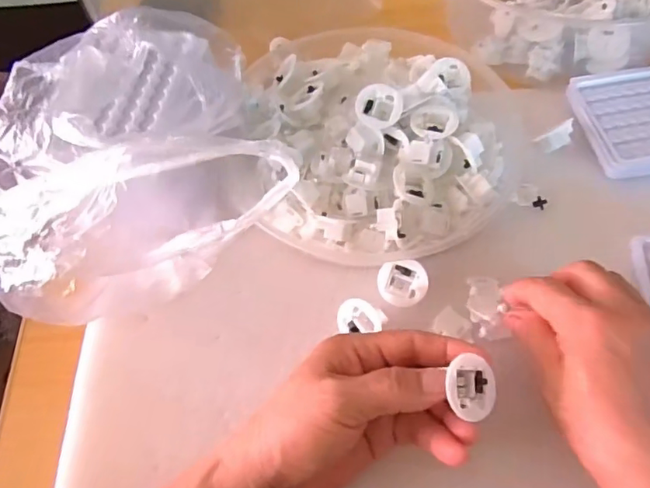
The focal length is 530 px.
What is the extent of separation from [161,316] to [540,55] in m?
0.38

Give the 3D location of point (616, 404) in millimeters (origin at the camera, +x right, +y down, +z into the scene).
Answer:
(138, 76, 252)

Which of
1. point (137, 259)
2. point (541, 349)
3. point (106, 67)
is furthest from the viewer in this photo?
point (137, 259)

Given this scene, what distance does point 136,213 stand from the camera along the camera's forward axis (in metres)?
0.35

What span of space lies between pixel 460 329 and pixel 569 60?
0.904ft

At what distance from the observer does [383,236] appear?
1.166 feet

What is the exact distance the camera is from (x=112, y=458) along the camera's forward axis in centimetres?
31.2

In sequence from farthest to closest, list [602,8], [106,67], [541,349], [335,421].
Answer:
1. [602,8]
2. [106,67]
3. [541,349]
4. [335,421]

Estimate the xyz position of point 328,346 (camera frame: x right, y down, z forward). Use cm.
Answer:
(0.2, 5.5, 28.2)

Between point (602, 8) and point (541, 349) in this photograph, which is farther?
point (602, 8)

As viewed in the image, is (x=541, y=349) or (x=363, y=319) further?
(x=363, y=319)

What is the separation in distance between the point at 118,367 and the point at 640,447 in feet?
0.96

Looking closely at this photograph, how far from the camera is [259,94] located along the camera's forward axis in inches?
16.35

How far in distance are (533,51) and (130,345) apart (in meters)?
0.40

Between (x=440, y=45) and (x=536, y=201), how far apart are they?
166 mm

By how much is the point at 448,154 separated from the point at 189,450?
0.842 feet

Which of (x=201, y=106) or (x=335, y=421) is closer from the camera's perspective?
(x=335, y=421)

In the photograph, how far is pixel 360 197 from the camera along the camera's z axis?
1.194ft

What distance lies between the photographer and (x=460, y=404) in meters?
0.27

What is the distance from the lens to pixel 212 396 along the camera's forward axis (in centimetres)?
33.6

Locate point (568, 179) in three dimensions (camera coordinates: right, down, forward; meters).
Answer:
(0.186, -0.049, 0.406)

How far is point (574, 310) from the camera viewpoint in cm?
27.2

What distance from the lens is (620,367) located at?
25.4 centimetres
